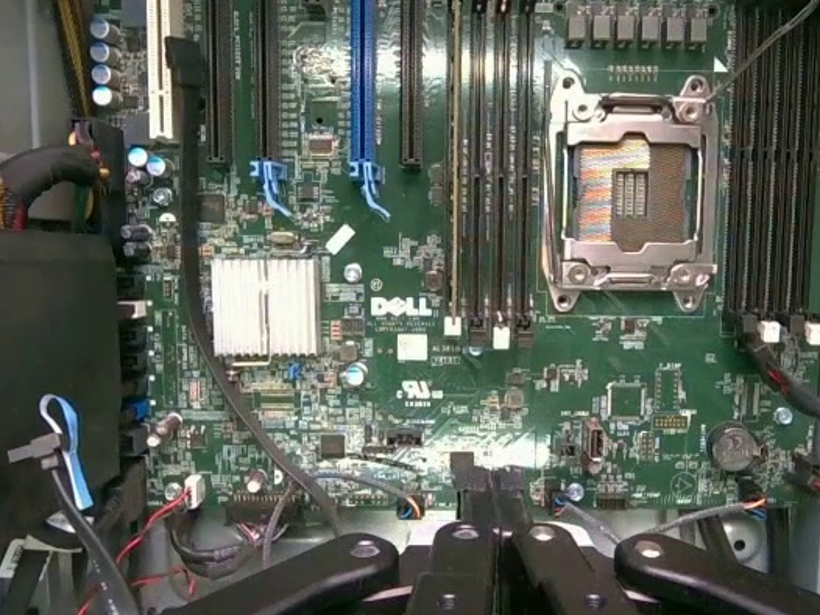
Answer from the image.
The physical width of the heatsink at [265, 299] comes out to 4.5 centimetres.
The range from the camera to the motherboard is 26.8 centimetres.
